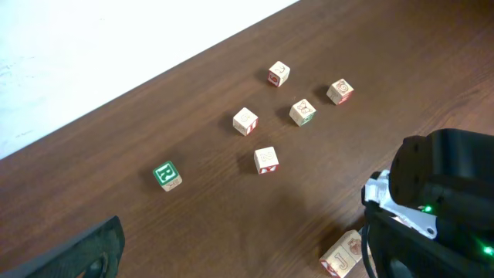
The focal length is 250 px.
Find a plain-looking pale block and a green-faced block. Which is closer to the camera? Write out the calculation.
Plain-looking pale block: at (245, 119), depth ≈ 41.9 cm
Green-faced block: at (168, 177), depth ≈ 36.9 cm
Depths: 36.9 < 41.9
Answer: green-faced block
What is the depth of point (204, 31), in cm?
48.9
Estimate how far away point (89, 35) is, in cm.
35.4
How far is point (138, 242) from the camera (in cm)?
35.6
